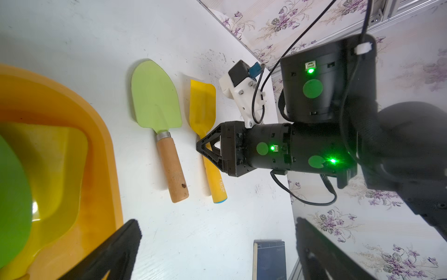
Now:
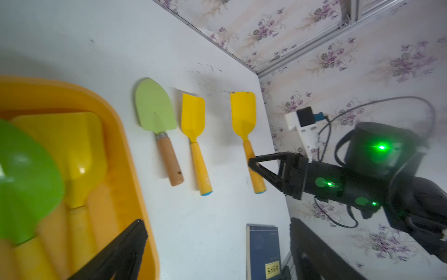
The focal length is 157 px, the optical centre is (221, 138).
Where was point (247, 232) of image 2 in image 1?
[254, 250]
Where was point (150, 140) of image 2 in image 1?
[148, 141]
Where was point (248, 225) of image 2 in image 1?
[255, 242]
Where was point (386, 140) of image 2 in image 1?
moved
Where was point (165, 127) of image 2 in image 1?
[168, 124]
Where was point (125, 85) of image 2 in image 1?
[119, 65]
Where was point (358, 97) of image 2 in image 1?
[382, 104]
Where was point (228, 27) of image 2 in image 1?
[244, 12]
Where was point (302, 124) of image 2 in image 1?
moved
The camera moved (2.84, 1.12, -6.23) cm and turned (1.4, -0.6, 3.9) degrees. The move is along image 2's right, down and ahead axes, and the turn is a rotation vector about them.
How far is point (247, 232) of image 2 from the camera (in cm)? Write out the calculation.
Same point in image 1: (254, 250)
Lens distortion: small, but non-square pixels can throw off triangulation
Estimated depth ≈ 42.1 cm
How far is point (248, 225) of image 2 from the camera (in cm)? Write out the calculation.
Same point in image 1: (255, 242)
Lens distortion: small, but non-square pixels can throw off triangulation
Estimated depth ≈ 42.7 cm
